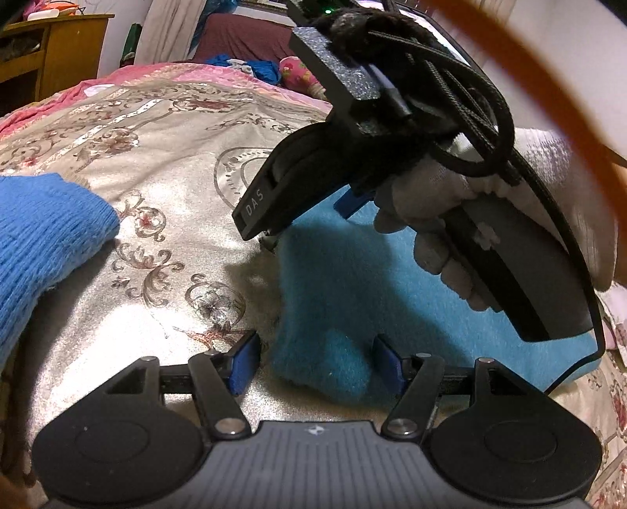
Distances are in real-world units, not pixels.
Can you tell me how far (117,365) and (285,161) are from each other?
13.6 cm

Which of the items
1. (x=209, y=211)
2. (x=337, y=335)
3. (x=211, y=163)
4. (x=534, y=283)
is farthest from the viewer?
(x=211, y=163)

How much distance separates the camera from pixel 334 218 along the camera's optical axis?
0.732 ft

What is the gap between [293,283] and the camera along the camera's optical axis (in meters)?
0.167

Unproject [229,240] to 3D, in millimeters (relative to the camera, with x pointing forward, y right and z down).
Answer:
(230, -70, -25)

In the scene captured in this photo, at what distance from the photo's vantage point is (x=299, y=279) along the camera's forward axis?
0.554 feet

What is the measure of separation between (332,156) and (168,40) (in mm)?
2256

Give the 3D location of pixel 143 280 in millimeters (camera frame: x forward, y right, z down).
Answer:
(173, -116, 6)

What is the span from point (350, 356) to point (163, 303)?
119mm

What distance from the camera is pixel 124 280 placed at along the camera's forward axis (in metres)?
0.165

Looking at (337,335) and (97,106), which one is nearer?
(337,335)

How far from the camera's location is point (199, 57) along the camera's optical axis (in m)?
1.580

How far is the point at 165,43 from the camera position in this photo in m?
1.364

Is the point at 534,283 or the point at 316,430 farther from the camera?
the point at 534,283

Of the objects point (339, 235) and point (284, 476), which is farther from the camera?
point (339, 235)

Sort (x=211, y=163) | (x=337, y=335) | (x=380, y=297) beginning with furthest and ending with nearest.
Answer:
(x=211, y=163) → (x=380, y=297) → (x=337, y=335)

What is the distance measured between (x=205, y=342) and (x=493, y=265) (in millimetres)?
151

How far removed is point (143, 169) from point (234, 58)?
193.2 cm

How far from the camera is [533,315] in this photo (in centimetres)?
8.9

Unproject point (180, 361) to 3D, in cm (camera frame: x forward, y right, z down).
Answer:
(14.5, -7.5, 5.0)

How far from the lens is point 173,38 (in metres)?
1.364

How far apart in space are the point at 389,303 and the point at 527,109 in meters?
2.262

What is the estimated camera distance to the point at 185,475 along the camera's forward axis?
0.136 feet
